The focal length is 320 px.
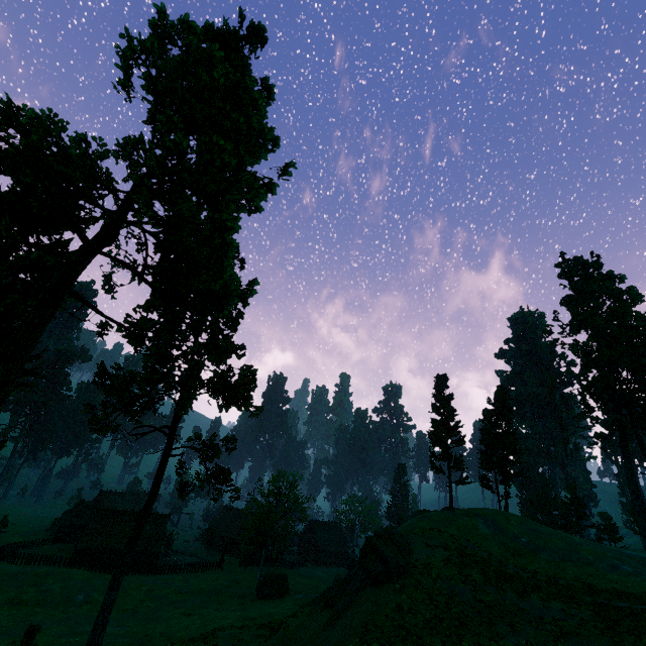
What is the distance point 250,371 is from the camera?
23.4 metres

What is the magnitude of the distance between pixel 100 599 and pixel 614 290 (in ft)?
258

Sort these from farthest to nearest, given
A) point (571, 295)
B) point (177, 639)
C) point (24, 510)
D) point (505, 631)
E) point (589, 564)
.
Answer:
point (24, 510)
point (571, 295)
point (589, 564)
point (177, 639)
point (505, 631)

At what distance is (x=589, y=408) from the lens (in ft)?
157

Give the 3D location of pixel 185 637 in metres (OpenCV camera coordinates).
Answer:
(-11.74, 26.80, 27.53)

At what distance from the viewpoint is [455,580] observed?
21703 millimetres

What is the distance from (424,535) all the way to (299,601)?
16.6 meters

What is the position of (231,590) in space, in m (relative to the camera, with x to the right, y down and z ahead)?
(-12.06, 35.39, 42.66)

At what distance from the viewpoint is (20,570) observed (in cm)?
3778

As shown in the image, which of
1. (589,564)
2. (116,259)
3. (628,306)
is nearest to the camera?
(116,259)

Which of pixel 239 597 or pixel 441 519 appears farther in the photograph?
pixel 239 597

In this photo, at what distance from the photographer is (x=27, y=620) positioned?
29891 mm

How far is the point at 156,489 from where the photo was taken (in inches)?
808

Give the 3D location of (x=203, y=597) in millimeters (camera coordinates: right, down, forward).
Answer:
(-14975, 34309, 40438)

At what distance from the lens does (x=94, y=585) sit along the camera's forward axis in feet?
126

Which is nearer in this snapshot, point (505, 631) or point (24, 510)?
point (505, 631)

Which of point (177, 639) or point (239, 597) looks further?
point (239, 597)

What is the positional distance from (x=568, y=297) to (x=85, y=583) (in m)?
76.9

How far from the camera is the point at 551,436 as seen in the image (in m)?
75.8

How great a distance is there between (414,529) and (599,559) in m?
16.5

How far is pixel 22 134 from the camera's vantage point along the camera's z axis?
15.9 meters

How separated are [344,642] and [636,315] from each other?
5547 cm

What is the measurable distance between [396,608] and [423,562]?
4.65 meters
